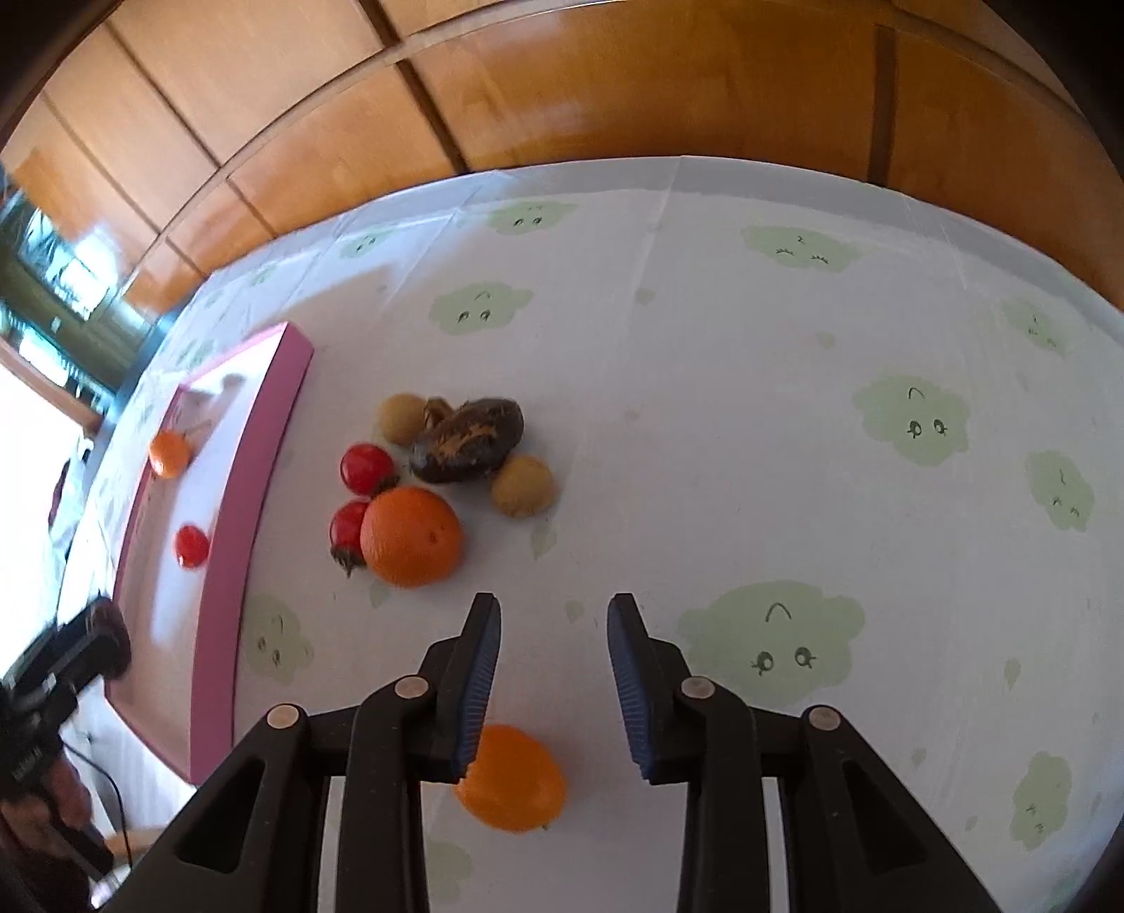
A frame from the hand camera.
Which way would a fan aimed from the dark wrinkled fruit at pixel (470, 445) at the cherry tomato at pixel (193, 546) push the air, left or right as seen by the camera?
left

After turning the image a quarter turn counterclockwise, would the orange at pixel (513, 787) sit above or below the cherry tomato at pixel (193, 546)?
above

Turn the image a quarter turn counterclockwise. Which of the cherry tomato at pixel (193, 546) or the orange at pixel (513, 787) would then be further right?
the orange

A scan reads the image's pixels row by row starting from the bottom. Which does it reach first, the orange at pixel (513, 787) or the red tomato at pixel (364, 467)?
the orange

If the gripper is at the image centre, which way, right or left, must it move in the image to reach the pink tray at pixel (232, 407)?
left

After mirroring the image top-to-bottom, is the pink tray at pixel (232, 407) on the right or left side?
left

